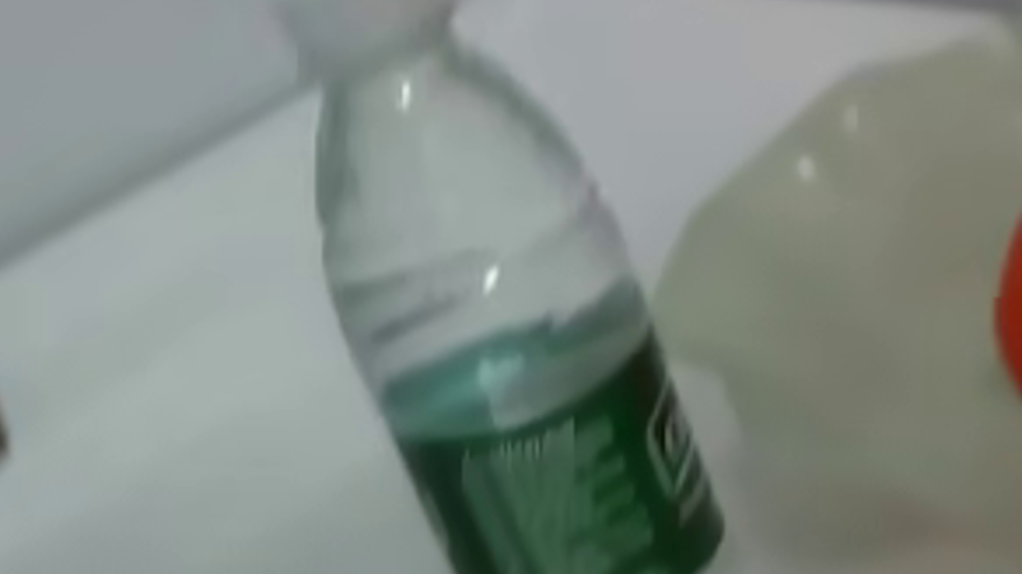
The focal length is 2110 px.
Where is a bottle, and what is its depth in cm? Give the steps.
Pixel: (474, 257)
Endpoints: (366, 378), (630, 275)
Span in pixels = √((630 - 366)² + (378 - 275)²) = 283 px
Physical span ≈ 5.7 cm
Distance from the camera = focal length × physical span / span in pixels = 2110 × 5.7 / 283 = 42.5 cm
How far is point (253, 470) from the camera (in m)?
0.65
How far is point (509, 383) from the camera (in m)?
0.42
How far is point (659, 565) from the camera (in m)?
0.44
